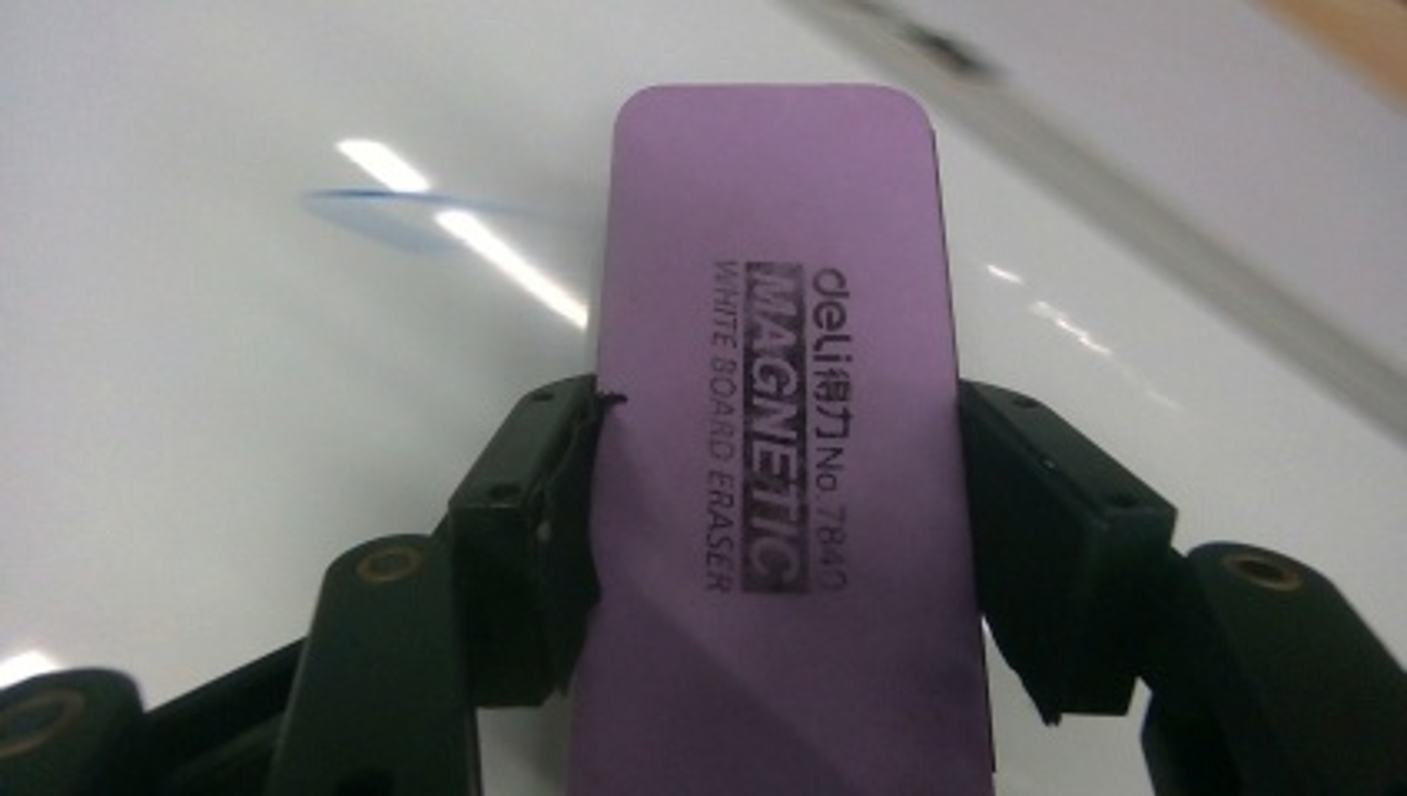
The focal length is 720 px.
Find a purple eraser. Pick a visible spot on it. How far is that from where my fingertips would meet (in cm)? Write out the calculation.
Where the fingertips would meet: at (759, 439), depth ≈ 11.2 cm
Purple eraser: at (784, 674), depth ≈ 7.9 cm
Forward = object depth − fingertip depth = 7.9 − 11.2 = -3.3 cm
Right of the fingertips ≈ 0.0 cm
Down from the fingertips ≈ 2.4 cm
Total distance = √(forward² + right² + down²) = √((-3.3)² + 0.0² + 2.4²) = 4.1 cm
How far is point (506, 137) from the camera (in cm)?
13.9
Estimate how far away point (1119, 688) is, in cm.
7.1
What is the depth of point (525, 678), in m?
0.073
